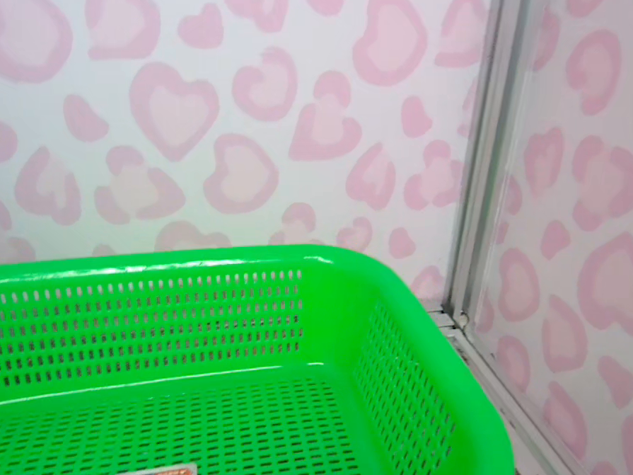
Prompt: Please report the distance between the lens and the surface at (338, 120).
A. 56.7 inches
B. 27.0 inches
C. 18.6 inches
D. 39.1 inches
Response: C

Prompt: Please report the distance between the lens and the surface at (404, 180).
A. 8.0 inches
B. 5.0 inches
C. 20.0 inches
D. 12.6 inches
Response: C

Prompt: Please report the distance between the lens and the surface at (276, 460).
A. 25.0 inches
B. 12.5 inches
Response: B

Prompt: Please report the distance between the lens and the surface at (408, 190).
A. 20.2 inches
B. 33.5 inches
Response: A

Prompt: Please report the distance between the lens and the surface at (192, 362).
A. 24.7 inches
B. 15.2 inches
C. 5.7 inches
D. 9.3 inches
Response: B

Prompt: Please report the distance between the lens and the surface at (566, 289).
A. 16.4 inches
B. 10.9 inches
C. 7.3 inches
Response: A

